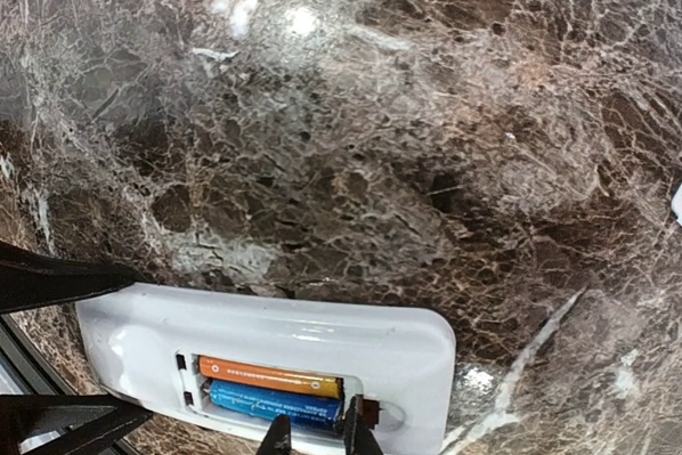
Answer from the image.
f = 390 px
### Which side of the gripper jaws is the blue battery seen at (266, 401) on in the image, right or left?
left

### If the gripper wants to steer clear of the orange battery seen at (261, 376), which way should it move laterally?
right

